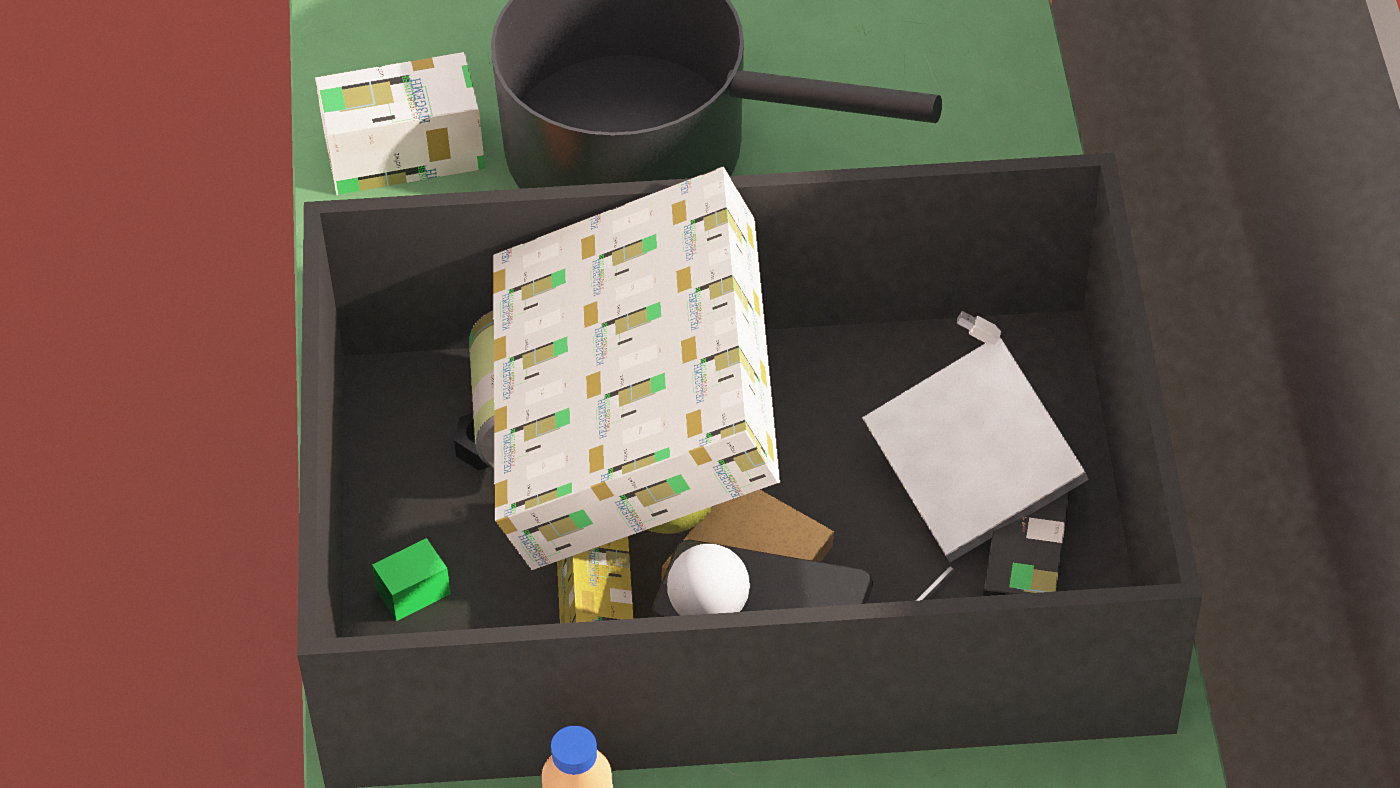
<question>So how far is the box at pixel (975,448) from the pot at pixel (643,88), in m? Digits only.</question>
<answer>0.49</answer>
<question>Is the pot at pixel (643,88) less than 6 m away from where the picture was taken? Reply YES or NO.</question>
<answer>YES</answer>
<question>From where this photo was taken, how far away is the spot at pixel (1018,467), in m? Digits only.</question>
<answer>2.34</answer>
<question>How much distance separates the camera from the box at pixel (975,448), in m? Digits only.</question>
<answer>2.35</answer>
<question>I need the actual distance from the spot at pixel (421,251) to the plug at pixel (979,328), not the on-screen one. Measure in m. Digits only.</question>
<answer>0.42</answer>
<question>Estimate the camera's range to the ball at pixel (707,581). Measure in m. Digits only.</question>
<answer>2.18</answer>
